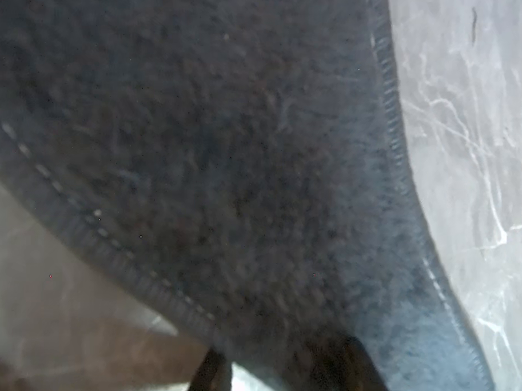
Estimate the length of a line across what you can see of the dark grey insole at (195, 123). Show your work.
Real size ≈ 8.6 cm
Endpoints: (16, 196), (392, 44)
Apparent size = sqrt((392 - 16)^2 + (196 - 44)^2) = 406 px
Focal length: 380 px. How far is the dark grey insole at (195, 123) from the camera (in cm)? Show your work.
Depth = focal length * real size / apparent size = 380 * 8.6 / 406 = 8.0 cm
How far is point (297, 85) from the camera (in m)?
0.088
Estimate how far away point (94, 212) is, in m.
0.076
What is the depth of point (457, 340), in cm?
12.9
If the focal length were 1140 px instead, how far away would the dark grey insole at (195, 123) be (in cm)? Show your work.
Depth = focal length * real size / apparent size = 1140 * 8.6 / 406 = 24.1 cm
